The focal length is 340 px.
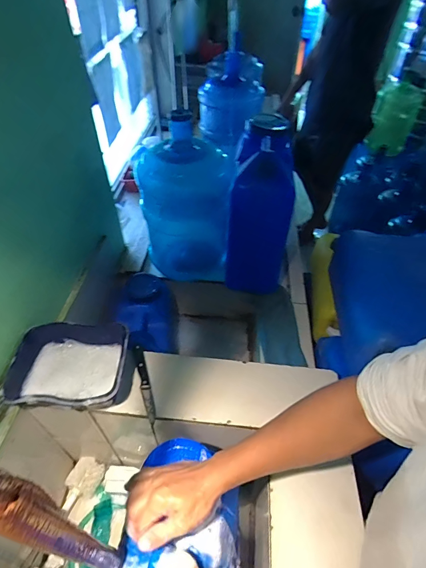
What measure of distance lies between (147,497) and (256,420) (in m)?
0.241

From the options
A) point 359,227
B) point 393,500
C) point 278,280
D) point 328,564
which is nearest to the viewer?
point 393,500

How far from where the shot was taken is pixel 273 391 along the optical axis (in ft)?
2.176

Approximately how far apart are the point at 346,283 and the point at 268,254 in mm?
265

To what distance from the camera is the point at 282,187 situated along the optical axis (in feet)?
2.841

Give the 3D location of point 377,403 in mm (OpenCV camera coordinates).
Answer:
(175, 128, 363)

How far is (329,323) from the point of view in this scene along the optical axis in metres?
0.905

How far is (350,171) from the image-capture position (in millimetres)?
2380

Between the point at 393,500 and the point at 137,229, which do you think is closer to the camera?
the point at 393,500

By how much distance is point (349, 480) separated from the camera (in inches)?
21.95

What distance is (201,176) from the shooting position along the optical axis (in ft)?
3.010

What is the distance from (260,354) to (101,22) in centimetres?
130.1

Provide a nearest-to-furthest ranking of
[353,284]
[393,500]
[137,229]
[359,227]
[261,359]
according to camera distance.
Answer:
[393,500] → [353,284] → [261,359] → [137,229] → [359,227]

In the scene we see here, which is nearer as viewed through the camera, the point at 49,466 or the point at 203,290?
the point at 49,466

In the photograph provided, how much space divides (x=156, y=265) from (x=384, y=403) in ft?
2.756

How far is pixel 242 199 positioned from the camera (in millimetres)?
863

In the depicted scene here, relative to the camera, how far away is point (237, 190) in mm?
836

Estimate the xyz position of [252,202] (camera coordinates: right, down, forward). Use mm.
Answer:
(104, -214, 883)

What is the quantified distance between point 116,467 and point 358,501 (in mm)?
599

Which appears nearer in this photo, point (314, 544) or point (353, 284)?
point (314, 544)

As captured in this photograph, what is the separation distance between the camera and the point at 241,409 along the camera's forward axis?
0.643 metres

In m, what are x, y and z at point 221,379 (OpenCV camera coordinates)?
(0.017, 0.193, 0.686)

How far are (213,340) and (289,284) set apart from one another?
1.086 feet
